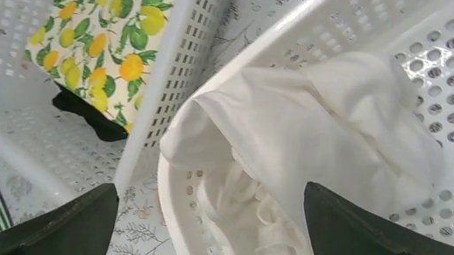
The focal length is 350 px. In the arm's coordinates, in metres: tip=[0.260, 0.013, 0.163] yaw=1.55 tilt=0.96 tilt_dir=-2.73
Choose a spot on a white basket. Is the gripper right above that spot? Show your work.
White basket: pixel (412, 0)
Spot straight below the gripper: (257, 179)
Gap right in the picture ≈ 0.073 m
Gap up in the picture ≈ 0.111 m
Picture right, in the arm's axes = (cos(yaw), sin(yaw)) = (cos(1.55), sin(1.55)) = (0.021, 1.000)
Picture up, in the arm's axes = (-sin(yaw), cos(yaw)) = (-1.000, 0.021)
Move = gap right × picture right + gap up × picture up = 0.073 × (0.021, 1.000) + 0.111 × (-1.000, 0.021) = (-0.109, 0.075) m
New position = tip + move = (0.260, 0.013) + (-0.109, 0.075) = (0.151, 0.088) m
Distance to move = √((-0.109)² + 0.075²) = 0.132 m
Lined up (within 0.02 m)? 0.132 ≥ 0.02, so no
